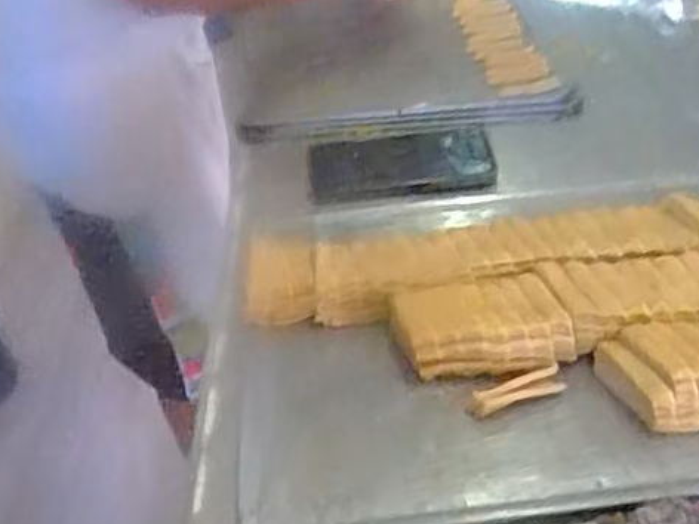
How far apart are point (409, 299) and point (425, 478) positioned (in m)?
0.146

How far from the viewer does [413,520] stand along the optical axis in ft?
1.676

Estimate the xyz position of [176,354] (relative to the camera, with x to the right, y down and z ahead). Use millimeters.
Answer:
(-221, 119, 1131)

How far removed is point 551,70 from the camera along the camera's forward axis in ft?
2.955

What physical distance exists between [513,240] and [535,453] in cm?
17.8

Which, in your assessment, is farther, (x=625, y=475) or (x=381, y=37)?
(x=381, y=37)

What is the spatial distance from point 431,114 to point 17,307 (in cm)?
117.7

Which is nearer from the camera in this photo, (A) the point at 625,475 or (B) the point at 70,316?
(A) the point at 625,475

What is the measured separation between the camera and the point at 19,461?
1794 mm

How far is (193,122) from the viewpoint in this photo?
107.4 centimetres

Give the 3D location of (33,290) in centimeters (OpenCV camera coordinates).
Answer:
(-62.1, 5.7, 174.5)

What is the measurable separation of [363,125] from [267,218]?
161mm

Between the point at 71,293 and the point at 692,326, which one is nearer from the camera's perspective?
the point at 692,326

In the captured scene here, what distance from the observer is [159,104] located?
1060mm

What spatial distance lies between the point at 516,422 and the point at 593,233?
0.174 meters

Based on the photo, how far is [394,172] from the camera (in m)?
0.796

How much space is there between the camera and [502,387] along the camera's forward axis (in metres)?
0.584

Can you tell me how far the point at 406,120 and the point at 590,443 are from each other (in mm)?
414

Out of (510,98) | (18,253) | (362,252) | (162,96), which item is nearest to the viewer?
(362,252)

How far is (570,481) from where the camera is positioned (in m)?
0.527

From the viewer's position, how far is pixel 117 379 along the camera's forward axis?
1784mm

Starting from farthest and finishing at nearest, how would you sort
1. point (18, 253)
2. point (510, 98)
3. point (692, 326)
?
point (18, 253)
point (510, 98)
point (692, 326)

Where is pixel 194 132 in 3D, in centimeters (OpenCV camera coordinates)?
(-18.8, -15.8, 107.9)
